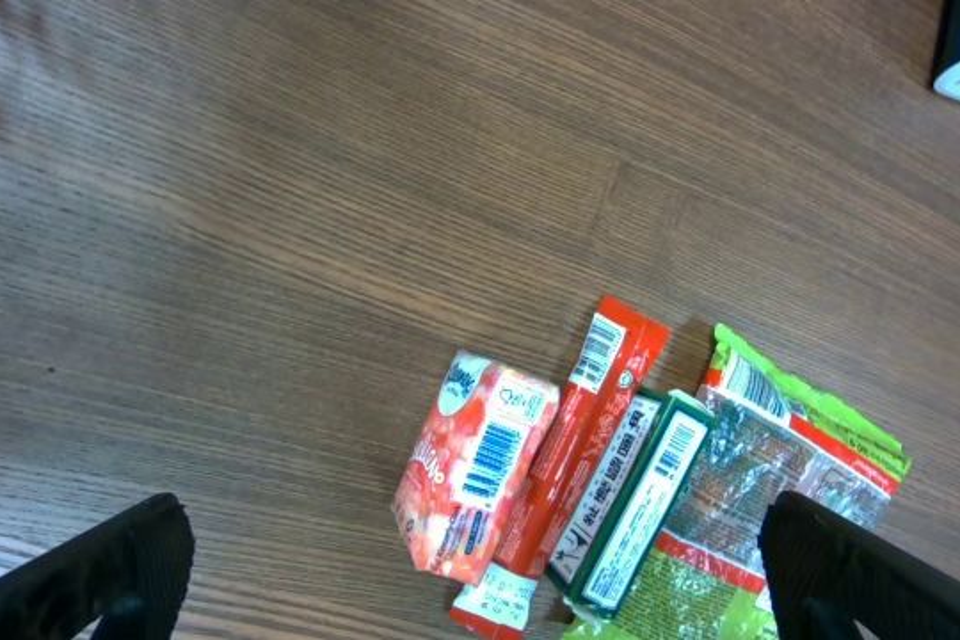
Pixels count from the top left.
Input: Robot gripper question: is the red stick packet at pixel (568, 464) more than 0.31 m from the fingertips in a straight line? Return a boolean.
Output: false
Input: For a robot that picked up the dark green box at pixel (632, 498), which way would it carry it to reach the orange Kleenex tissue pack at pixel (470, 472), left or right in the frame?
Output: left
